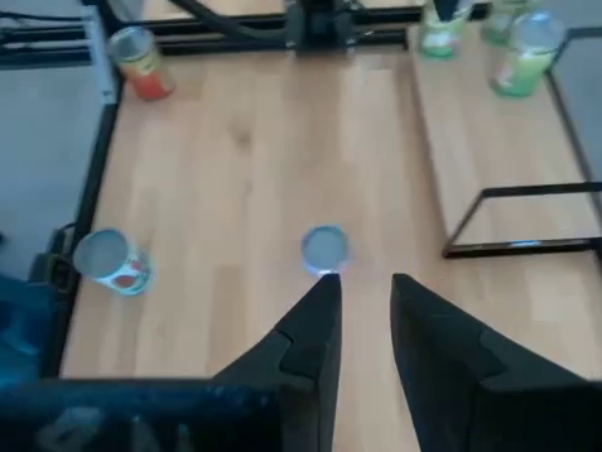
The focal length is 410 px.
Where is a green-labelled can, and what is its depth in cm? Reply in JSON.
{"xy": [538, 30], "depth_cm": 54.8}
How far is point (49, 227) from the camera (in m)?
1.460
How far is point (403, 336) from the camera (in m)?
0.092
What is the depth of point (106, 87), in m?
0.701
